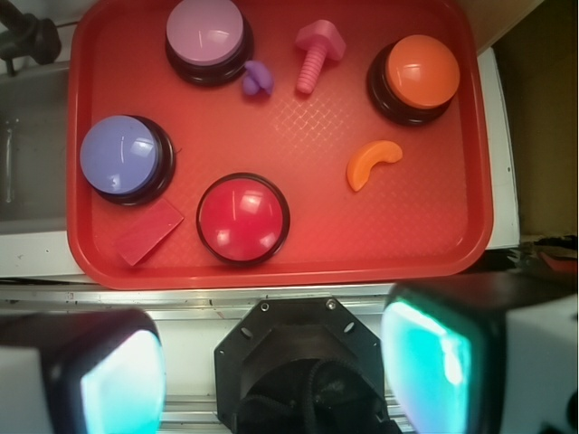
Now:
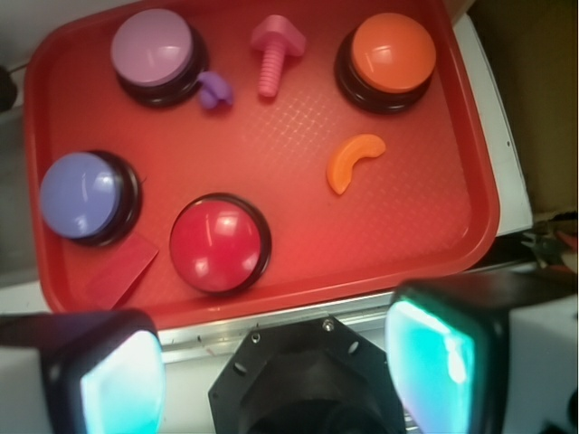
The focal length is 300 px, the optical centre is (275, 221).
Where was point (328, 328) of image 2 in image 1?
[331, 307]
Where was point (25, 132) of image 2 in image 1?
[69, 88]
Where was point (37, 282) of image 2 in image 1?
[63, 232]
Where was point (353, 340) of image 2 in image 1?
[349, 321]
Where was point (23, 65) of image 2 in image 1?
[72, 22]
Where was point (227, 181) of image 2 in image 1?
[256, 163]
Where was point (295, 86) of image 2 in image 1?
[329, 87]
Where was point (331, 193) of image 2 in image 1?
[348, 189]
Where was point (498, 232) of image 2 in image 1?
[488, 246]
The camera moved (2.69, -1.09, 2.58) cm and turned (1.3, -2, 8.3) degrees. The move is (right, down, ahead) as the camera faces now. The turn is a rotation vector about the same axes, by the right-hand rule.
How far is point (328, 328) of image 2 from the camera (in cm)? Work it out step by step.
Match in image 1: (331, 307)
Lens distortion: small
With the camera's turn undone = (331, 307) rotated by (-1.3, 2, -8.3) degrees = (355, 305)
Shift in x = 355 - 328 = 27 px
Pixels from centre = 355 - 275 = 80 px
Depth = (focal length · move right - pixels from centre · move ahead) / shift = (300 · 2.69 - 80 · 2.58) / 27 = (807 - 206.4) / 27 = 600.6 / 27 = 22.2 cm
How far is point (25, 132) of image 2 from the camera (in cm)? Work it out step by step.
Match in image 1: (69, 88)
Lens distortion: too large to triangulate
Depth by eye ≈ 27.0 cm
